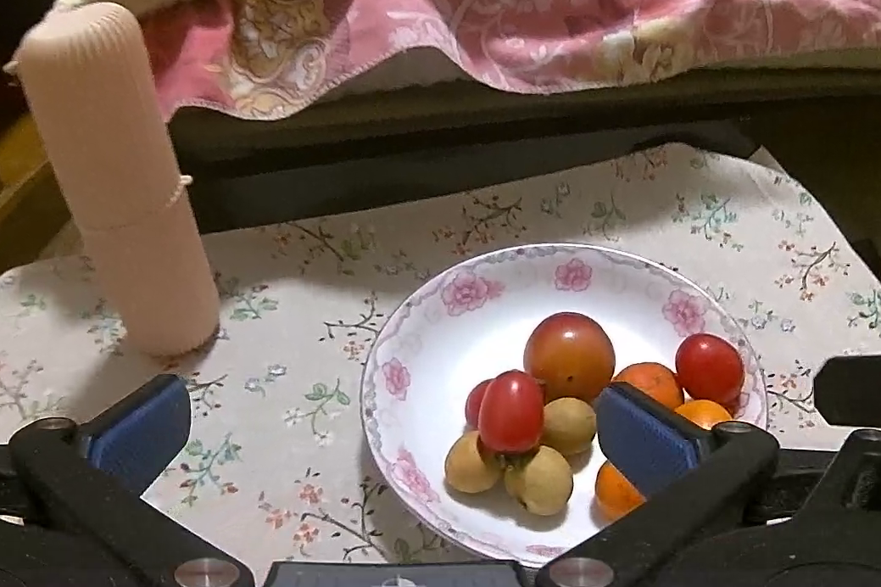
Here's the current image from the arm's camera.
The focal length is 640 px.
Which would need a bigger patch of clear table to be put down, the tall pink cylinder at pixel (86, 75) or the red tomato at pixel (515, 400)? the tall pink cylinder
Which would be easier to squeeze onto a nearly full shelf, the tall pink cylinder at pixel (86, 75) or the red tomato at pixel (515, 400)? the red tomato
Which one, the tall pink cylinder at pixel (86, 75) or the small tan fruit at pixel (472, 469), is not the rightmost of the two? the tall pink cylinder
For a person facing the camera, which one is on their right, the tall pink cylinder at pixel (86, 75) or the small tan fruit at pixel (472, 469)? the tall pink cylinder
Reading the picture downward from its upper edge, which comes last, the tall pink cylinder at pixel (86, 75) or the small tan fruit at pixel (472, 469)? the small tan fruit
